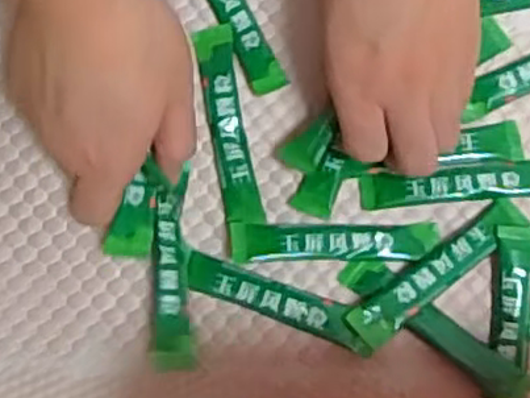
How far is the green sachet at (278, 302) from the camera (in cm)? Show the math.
Endpoints: (187, 280), (370, 350)
Actual size ≈ 10.7 cm
Size in pixels = √((370 − 187)² + (350 − 280)²) = 196 px
Focal length ≈ 860 px
Distance = focal length × actual size ÷ size in pixels = 860 × 10.7 ÷ 196 = 46.9 cm
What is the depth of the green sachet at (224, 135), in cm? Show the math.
Endpoints: (209, 26), (245, 223)
Actual size ≈ 11.5 cm
Size in pixels = √((245 − 209)² + (223 − 26)²) = 200 px
Distance = focal length × actual size ÷ size in pixels = 860 × 11.5 ÷ 200 = 49.5 cm
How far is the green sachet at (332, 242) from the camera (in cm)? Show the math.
Endpoints: (230, 242), (436, 242)
Actual size ≈ 11.4 cm
Size in pixels = 436 − 230 = 206 px
Distance = focal length × actual size ÷ size in pixels = 860 × 11.4 ÷ 206 = 47.6 cm
